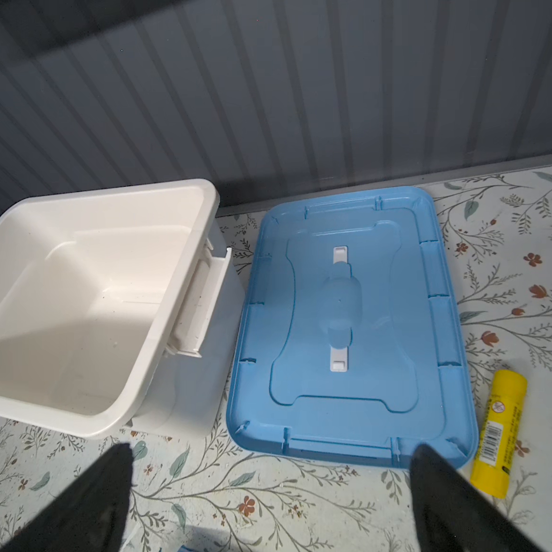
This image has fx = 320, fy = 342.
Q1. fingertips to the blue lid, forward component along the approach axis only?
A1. Around 260 mm forward.

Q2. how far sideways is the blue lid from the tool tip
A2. 93 mm right, roughly.

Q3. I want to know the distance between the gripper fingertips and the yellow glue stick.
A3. Estimated at 267 mm.

